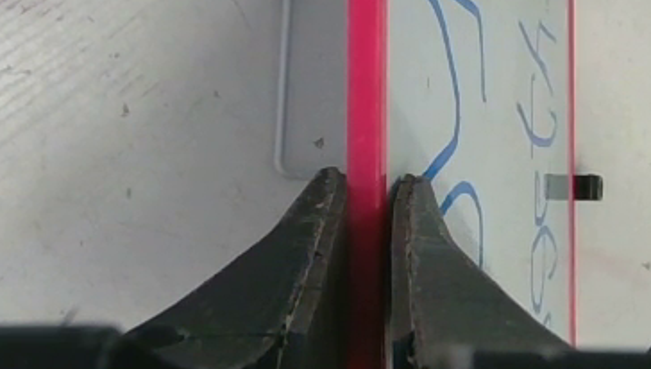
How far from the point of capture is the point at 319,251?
0.10m

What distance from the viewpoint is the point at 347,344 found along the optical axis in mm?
119

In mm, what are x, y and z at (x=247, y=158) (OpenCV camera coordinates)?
(-33, -12, 342)

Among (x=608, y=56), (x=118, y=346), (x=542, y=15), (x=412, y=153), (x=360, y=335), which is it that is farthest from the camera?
(x=608, y=56)

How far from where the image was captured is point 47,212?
0.31 meters

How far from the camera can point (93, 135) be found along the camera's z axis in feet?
1.04

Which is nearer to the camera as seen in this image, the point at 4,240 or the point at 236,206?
the point at 4,240

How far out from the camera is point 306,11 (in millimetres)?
348

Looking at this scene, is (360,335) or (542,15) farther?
(542,15)

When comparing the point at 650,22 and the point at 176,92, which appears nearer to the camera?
the point at 176,92

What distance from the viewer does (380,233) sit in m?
0.13

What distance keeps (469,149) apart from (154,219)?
0.17 metres

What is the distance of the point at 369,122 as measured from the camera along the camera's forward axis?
131 mm

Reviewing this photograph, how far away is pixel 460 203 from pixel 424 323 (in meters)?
0.11

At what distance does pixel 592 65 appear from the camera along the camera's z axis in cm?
41.0

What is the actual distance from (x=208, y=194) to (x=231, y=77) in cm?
5.1

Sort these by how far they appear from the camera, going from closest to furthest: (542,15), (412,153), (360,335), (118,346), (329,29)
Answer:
(118,346) < (360,335) < (412,153) < (542,15) < (329,29)

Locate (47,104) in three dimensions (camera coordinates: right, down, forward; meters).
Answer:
(-0.108, -0.032, 0.311)

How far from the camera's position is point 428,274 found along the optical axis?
94mm

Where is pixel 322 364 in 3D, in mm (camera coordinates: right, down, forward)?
(0, 19, 87)

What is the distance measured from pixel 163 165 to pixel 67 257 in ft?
0.17

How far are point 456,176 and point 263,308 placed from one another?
103 millimetres

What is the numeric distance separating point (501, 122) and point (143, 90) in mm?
162
